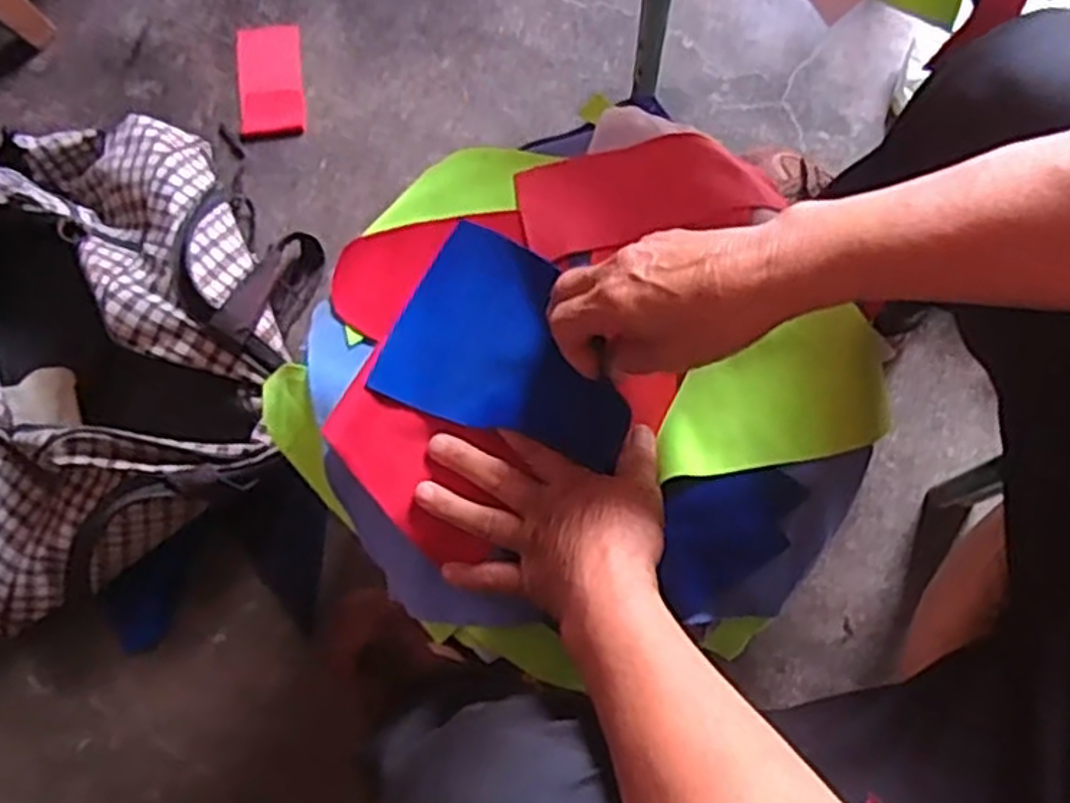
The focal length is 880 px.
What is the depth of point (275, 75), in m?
0.905
